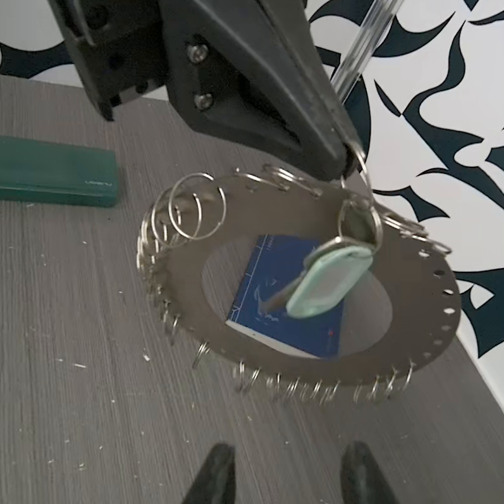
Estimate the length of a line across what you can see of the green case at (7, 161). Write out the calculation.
Actual size: about 7.1 cm
Edge pixels: (5, 199), (10, 136)
Size in pixels = sqrt((10 - 5)^2 + (199 - 136)^2) = 63 px
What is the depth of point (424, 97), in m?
0.735
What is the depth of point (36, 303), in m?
0.396
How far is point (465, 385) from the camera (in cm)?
57.7
